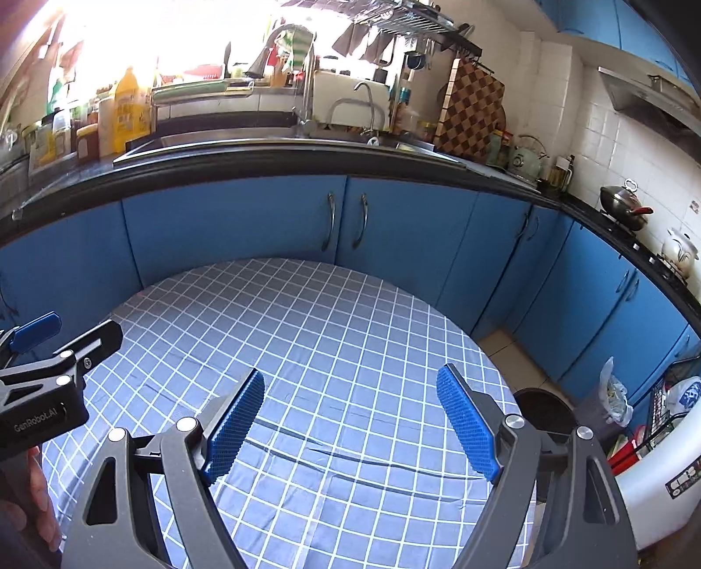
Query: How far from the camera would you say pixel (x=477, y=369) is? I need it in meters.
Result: 0.320 m.
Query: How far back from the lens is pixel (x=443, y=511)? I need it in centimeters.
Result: 17.6 cm.
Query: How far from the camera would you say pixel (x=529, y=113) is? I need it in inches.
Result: 41.1 in.
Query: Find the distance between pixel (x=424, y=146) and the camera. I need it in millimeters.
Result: 756 mm.
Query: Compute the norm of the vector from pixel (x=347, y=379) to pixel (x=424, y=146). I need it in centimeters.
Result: 78.8 cm.
